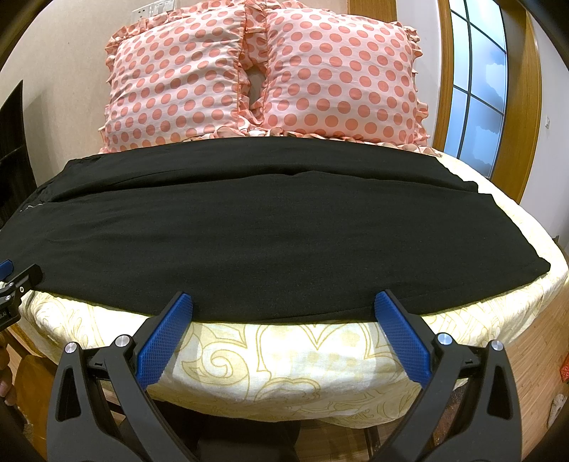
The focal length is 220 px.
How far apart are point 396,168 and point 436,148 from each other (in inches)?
23.02

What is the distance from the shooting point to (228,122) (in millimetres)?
426

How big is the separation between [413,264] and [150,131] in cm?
55.3

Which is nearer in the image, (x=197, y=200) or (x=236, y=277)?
(x=236, y=277)

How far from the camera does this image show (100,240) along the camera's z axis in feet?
0.473

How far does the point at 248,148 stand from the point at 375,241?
0.756 feet

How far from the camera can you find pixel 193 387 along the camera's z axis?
0.081m

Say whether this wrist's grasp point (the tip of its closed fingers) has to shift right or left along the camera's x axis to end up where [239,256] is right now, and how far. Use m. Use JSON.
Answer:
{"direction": "left", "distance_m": 0.029}

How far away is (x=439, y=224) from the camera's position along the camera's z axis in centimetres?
16.6

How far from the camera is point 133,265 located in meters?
0.126

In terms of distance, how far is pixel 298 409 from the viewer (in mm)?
86

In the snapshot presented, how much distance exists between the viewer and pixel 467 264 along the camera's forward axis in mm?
127

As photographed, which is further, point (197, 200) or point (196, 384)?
point (197, 200)

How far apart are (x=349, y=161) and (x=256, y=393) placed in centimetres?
26.0

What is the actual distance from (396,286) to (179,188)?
221 mm

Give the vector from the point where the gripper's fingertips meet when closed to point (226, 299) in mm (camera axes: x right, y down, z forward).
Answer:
(-32, 0, -18)

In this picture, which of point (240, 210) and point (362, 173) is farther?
point (362, 173)

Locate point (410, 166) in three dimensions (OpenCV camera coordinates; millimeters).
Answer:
(184, -96, 270)

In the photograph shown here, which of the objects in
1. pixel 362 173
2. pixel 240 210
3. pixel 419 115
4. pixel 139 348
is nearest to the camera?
pixel 139 348

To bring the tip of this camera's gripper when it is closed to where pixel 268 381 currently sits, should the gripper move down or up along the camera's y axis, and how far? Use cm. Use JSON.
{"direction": "down", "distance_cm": 3.1}

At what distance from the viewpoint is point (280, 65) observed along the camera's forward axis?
37.5cm

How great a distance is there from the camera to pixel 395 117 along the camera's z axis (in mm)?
384

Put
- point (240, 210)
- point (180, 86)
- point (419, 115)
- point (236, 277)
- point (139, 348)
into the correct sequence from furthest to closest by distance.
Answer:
point (419, 115) > point (180, 86) > point (240, 210) > point (236, 277) > point (139, 348)

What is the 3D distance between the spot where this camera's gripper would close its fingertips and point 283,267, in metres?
0.016

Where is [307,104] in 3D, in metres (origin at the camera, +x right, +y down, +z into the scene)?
(0.047, -0.261, 0.392)

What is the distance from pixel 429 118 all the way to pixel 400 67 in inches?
12.18

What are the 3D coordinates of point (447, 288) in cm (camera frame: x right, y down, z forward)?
(10.8, 3.7, 11.1)
